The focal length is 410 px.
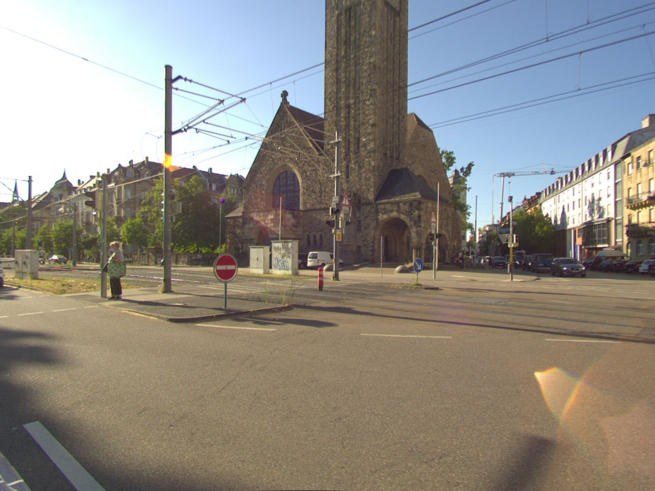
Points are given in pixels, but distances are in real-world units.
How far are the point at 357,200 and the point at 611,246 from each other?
44156 mm

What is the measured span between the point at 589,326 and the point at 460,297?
5.79m

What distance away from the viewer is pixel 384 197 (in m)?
43.3

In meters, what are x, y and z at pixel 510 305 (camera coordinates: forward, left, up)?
(11.16, -4.86, -1.56)

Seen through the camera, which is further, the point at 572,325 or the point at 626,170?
the point at 626,170

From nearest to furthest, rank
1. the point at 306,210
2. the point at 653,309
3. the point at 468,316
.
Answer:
the point at 468,316 → the point at 653,309 → the point at 306,210

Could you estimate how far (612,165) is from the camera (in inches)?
2561

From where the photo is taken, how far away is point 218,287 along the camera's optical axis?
56.8ft

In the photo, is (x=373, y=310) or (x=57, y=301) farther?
(x=57, y=301)

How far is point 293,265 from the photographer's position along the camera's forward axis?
24.5 metres

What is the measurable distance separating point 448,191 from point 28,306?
2291 inches

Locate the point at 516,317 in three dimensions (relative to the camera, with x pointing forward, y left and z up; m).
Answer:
(8.86, -3.99, -1.48)

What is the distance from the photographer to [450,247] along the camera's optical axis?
4474cm

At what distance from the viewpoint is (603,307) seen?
1129 cm

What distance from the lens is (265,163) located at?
5445 cm

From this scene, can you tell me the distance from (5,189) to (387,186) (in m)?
34.4

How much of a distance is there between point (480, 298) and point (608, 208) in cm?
6698

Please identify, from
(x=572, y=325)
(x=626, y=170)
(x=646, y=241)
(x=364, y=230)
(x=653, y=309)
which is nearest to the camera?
(x=572, y=325)

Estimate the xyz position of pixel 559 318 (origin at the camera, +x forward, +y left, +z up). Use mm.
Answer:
(8905, -4875, -1499)

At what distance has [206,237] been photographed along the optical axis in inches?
2230

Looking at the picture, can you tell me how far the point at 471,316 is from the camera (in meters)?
8.95

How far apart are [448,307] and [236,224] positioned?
165 ft

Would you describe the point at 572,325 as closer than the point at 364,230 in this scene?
Yes
